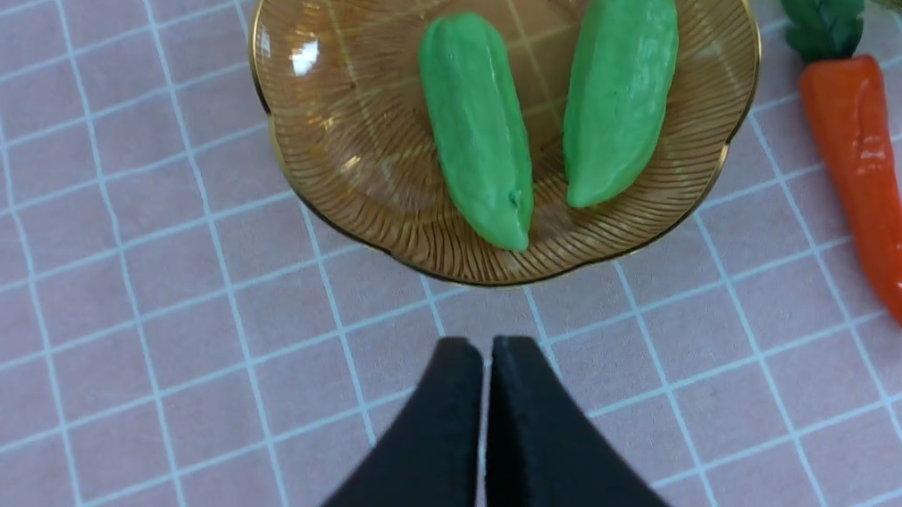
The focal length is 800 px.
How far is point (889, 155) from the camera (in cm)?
38.4
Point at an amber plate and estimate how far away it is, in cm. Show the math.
Location: (294, 131)
Opposite edges: (254, 75), (757, 75)
Size in the image = 757 − 254 = 503 px
Physical size ≈ 24.5 cm
Distance from the camera = focal length × physical size ÷ size in the image = 800 × 24.5 ÷ 503 = 39.0 cm
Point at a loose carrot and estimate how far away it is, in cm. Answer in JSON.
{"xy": [861, 168], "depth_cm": 38.1}
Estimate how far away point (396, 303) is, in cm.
40.4
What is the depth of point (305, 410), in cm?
39.4
